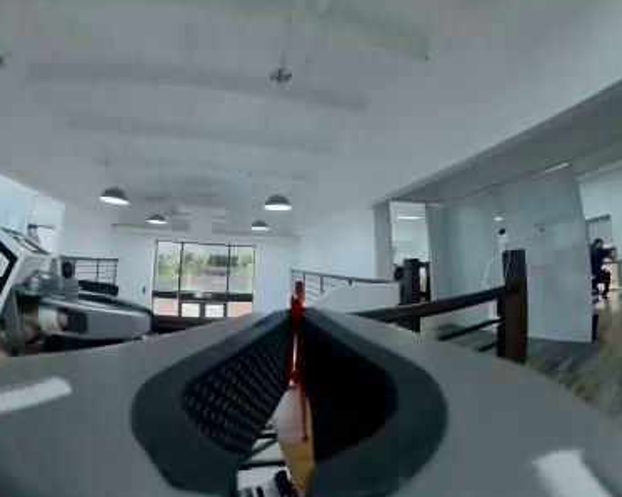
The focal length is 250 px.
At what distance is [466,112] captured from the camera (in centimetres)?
209.4

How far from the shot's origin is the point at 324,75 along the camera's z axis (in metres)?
3.040

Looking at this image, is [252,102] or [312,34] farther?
[252,102]

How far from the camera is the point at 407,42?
2281 mm

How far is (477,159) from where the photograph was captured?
7.162 ft

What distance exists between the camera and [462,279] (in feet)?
15.692

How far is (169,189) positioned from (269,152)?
9.639 ft

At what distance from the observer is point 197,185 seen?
6040mm

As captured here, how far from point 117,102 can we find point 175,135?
123.9 cm

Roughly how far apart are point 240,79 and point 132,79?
5.522 feet

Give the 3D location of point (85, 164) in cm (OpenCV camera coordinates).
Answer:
(-527.6, -168.8, 437.4)

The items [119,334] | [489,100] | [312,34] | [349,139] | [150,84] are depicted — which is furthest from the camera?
[349,139]

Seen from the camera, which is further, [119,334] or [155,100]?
[155,100]

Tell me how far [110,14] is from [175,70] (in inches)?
47.80

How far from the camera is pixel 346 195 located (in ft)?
15.913

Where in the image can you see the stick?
[295,354]

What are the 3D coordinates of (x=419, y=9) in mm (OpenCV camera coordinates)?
(1244, -2496, 1818)

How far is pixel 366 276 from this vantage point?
474.3 centimetres
